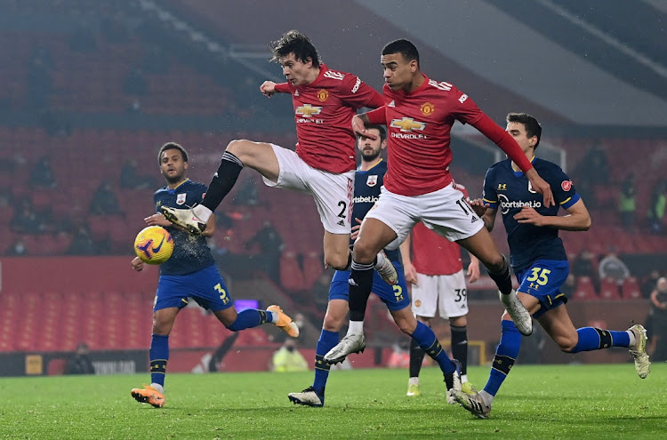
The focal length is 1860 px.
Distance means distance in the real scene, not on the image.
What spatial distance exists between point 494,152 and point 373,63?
55.7 ft

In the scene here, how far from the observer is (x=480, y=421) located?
11.8 m

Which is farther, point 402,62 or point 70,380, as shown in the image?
point 70,380

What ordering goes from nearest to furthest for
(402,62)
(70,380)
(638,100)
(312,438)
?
(312,438) < (402,62) < (70,380) < (638,100)

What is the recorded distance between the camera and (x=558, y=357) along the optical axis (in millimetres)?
33031

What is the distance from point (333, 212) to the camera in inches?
552

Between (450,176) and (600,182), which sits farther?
(600,182)

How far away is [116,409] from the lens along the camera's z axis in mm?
14984

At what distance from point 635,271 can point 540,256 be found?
966 inches

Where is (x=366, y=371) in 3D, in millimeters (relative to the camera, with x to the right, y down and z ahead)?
(537, 2432, 29906)

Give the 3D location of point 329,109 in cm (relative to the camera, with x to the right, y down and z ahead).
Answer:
(-3, -82, 1391)

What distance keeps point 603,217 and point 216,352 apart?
1335 centimetres

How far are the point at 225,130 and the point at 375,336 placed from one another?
1328 centimetres

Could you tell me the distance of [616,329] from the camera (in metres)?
33.4

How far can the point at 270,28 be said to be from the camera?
43469 millimetres

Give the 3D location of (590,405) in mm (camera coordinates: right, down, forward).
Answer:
(2012, 1458, 14578)

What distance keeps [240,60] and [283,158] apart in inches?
1311

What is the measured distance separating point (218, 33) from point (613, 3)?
505 inches

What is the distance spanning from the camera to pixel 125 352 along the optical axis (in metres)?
31.6

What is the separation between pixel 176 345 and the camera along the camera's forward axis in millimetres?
33187

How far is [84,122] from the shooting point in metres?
44.8

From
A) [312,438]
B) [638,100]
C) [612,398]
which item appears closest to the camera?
[312,438]
